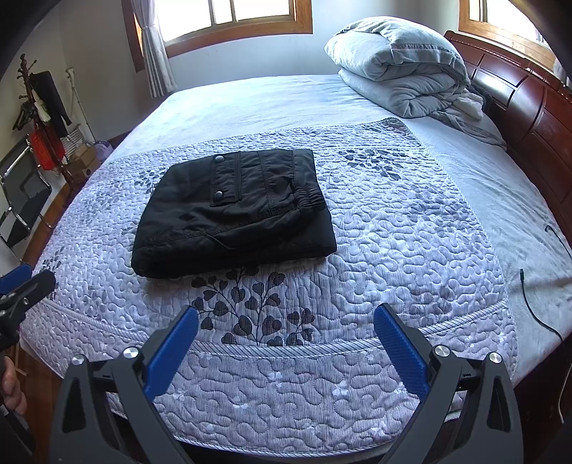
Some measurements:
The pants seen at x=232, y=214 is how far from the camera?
29.6cm

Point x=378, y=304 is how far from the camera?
27.7cm

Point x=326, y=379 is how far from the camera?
22.7cm

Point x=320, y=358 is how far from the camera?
24.3cm

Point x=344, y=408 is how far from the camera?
20.2cm

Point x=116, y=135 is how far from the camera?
168.2cm

